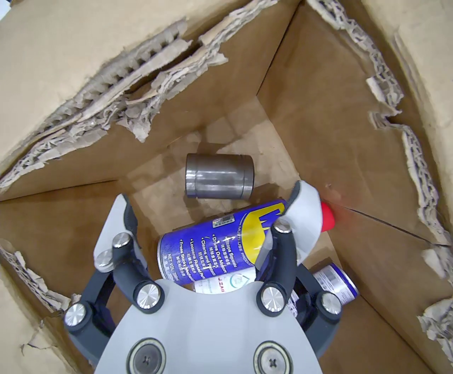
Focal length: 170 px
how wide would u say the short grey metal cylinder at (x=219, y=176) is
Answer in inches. 1.9
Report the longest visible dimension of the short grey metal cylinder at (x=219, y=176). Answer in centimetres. 7.2
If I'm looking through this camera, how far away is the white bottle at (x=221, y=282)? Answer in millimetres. 203
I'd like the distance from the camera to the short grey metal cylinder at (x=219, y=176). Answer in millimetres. 177
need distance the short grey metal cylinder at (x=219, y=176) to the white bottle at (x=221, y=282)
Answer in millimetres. 129
